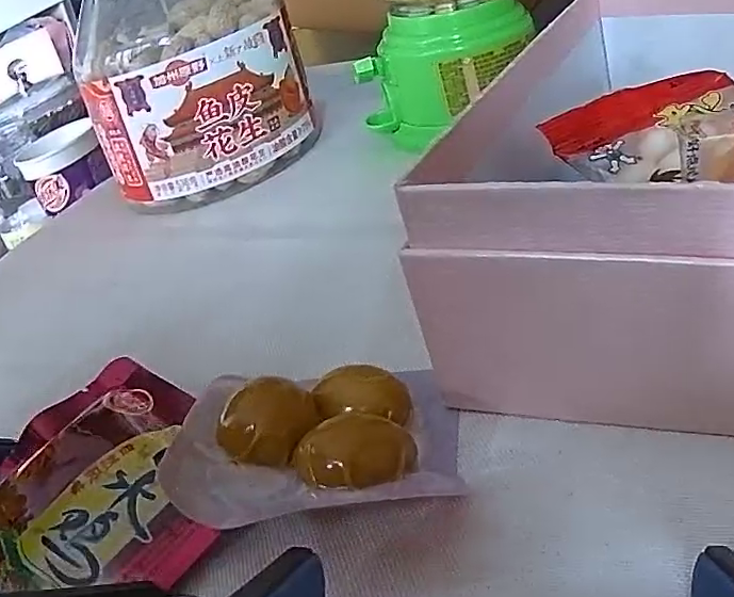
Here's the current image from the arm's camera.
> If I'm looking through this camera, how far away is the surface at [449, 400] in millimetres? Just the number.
214
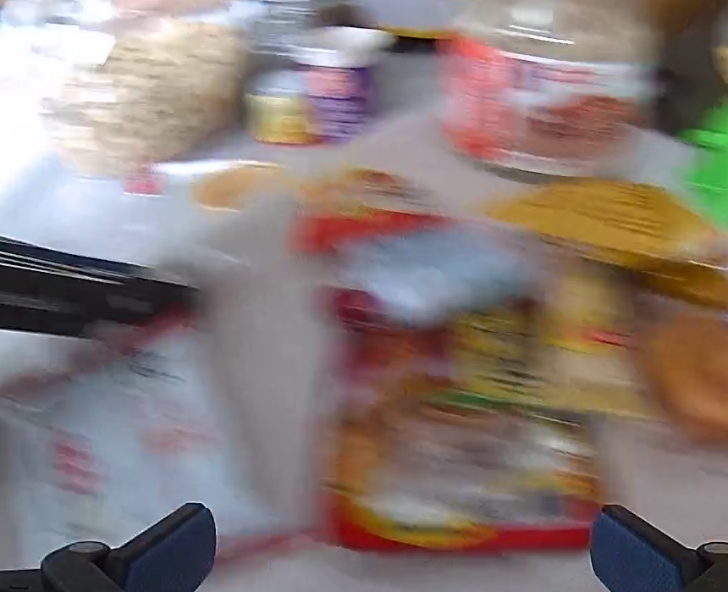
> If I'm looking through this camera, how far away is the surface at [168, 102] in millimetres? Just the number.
613
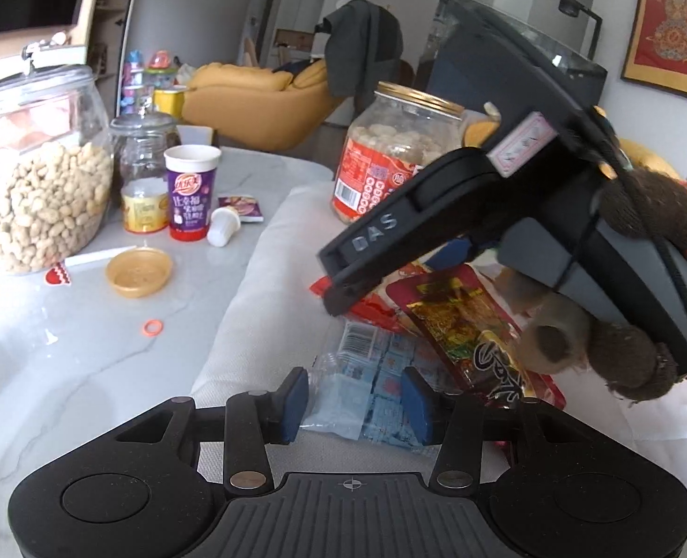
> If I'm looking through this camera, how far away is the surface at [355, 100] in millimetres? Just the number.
1411
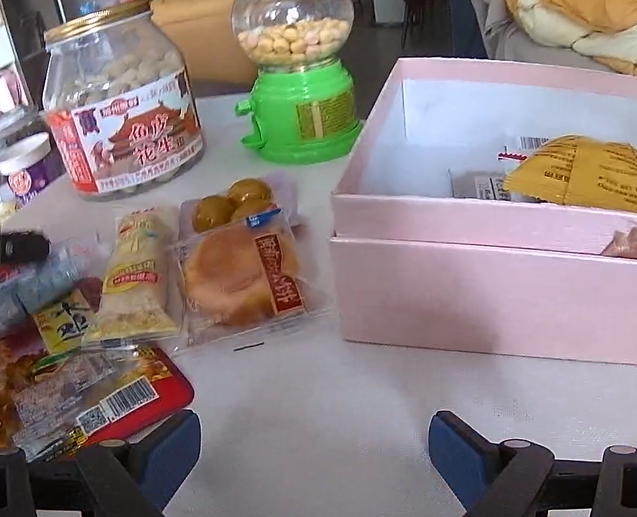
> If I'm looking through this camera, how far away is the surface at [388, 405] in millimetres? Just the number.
168
